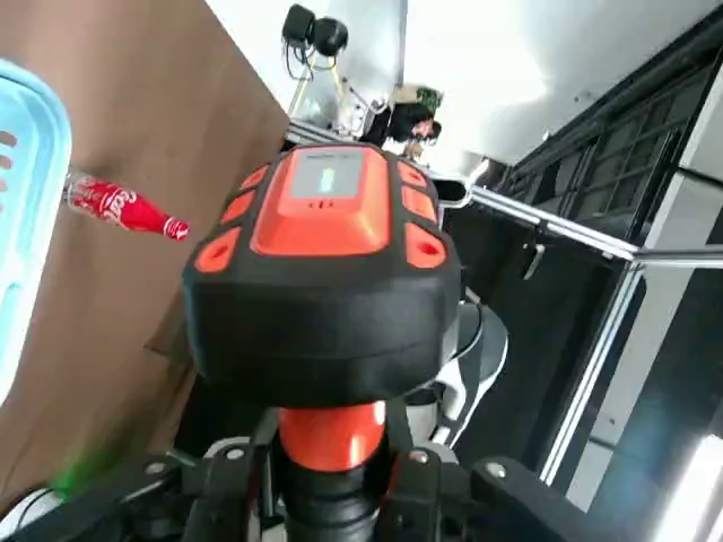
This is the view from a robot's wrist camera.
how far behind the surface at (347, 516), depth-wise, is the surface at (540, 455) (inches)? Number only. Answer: 48.0
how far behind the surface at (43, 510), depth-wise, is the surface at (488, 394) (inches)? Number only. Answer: 22.7
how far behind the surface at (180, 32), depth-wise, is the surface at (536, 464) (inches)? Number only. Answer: 24.9
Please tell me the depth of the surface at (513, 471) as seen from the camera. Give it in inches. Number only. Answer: 3.9
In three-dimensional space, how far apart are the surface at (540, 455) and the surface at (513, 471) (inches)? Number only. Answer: 56.5
